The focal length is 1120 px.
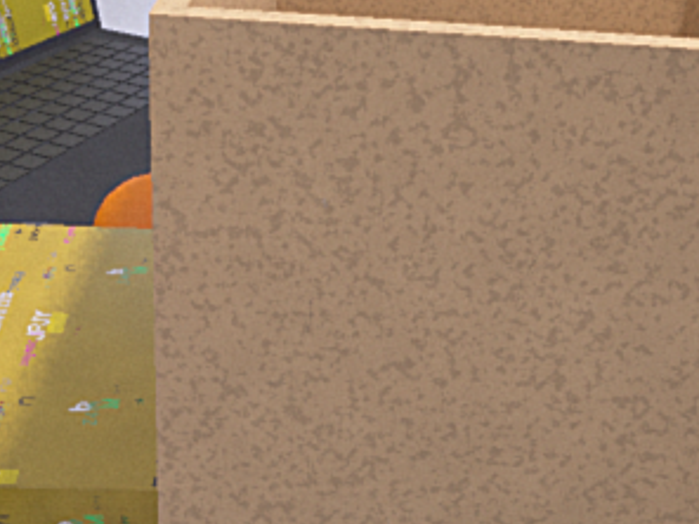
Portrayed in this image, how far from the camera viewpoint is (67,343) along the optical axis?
0.400m

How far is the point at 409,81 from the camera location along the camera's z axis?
0.228m

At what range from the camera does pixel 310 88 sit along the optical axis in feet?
0.751

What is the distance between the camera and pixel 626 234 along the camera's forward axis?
24.4 cm

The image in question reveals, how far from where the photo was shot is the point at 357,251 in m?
0.247

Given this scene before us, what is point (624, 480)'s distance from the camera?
0.276m
